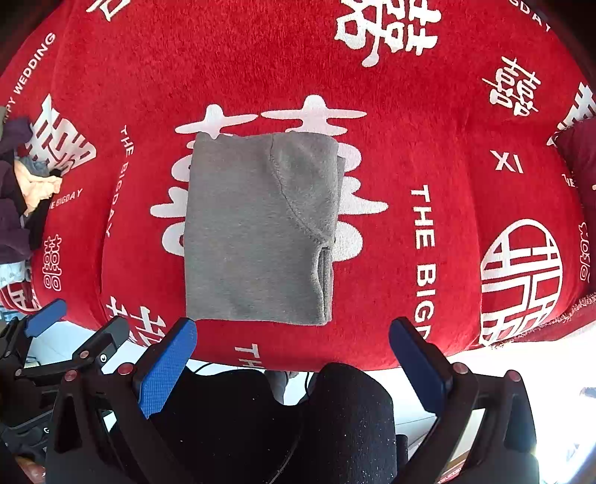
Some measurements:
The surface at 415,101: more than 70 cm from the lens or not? no
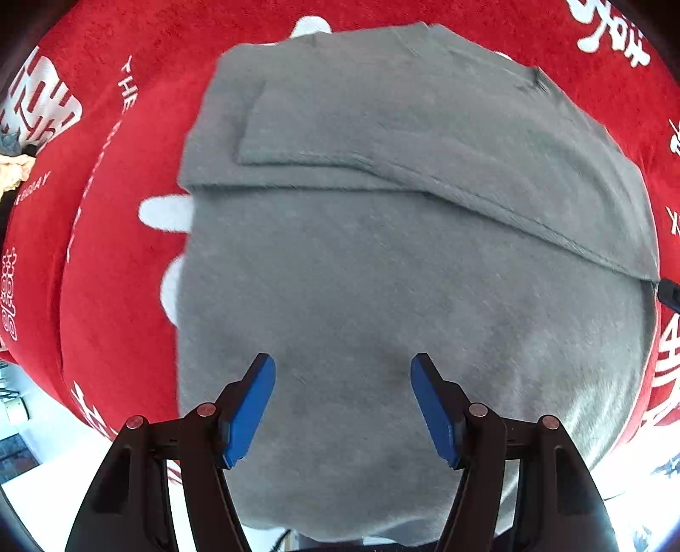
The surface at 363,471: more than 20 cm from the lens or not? no
